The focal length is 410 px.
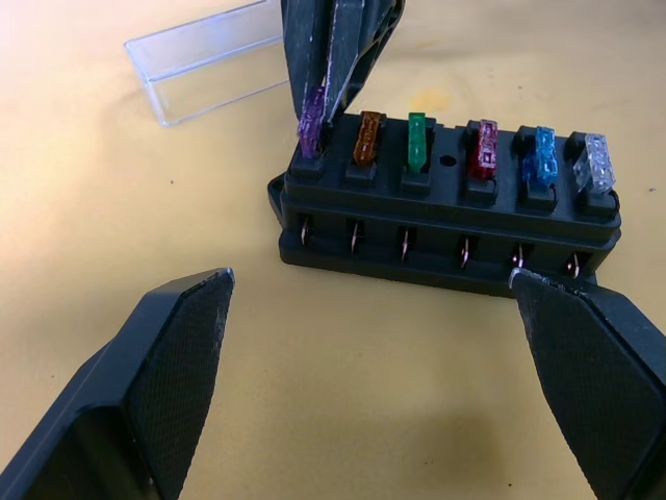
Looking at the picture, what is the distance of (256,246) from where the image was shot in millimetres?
142

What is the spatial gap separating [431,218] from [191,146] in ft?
0.353

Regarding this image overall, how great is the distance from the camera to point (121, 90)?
19.6 cm

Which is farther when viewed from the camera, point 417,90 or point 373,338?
point 417,90

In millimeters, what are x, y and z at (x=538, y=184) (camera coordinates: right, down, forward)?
(56, -17, 111)

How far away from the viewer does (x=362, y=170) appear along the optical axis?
0.112m

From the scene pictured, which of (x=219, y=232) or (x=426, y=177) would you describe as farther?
(x=219, y=232)

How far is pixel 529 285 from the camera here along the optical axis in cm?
9.4

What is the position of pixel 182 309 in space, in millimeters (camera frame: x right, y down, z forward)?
(-26, 11, 72)

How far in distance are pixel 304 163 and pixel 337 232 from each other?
0.024 meters

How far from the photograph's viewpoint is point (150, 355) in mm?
62

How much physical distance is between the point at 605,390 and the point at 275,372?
0.256 ft

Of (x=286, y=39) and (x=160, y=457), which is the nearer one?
(x=160, y=457)

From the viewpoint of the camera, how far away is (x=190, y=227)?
147 millimetres

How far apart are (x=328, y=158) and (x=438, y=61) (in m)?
0.119

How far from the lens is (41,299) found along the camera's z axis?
132 millimetres

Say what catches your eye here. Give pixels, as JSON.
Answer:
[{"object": "clear cover", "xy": [209, 57]}]

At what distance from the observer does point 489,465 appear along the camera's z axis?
0.317ft
